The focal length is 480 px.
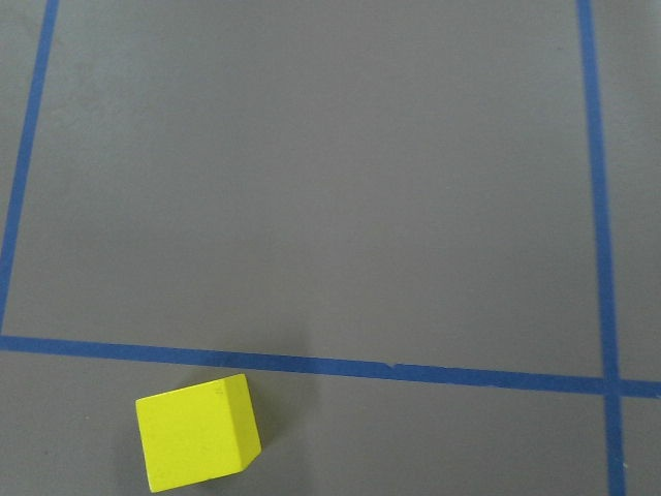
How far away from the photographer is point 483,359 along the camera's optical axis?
30.0 centimetres

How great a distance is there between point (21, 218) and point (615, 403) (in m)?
0.413

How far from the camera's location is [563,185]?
12.47 inches

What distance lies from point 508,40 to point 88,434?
39.0 cm

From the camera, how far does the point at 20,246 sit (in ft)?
1.105

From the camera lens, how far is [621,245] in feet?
1.006

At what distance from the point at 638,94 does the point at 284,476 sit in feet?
1.126

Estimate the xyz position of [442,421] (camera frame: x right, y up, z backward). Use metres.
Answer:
(0.069, -0.105, -0.295)

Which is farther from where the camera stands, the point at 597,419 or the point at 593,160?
the point at 593,160

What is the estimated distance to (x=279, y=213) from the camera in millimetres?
327

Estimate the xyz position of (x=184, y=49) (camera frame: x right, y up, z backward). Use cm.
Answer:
(-10.9, 15.0, -35.6)

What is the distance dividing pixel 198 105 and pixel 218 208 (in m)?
0.079

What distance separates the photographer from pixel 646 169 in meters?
0.314

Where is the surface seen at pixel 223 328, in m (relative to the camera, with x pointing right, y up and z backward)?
(-0.070, -0.051, -0.316)

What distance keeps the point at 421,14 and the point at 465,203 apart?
144mm

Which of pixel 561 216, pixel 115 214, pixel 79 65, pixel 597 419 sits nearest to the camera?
pixel 597 419

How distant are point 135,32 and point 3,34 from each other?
108 mm

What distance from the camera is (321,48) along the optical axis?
0.348m

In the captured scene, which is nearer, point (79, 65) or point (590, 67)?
point (590, 67)

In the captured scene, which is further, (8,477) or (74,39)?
(74,39)

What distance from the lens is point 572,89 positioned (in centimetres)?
32.8

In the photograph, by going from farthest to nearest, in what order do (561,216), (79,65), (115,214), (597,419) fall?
1. (79,65)
2. (115,214)
3. (561,216)
4. (597,419)

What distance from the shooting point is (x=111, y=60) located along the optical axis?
0.359m
